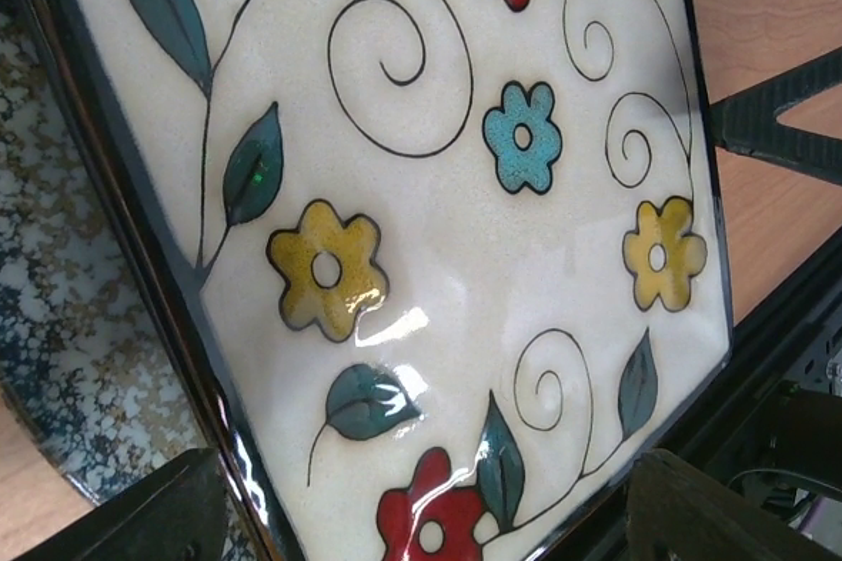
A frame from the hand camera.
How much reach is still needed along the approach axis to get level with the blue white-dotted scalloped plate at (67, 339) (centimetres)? 3.0 cm
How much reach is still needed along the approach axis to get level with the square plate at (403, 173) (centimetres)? 7.5 cm
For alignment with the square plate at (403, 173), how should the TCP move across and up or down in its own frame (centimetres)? left 0.7 cm; up 3.6 cm
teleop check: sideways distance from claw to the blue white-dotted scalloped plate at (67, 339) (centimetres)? left 7.7 cm
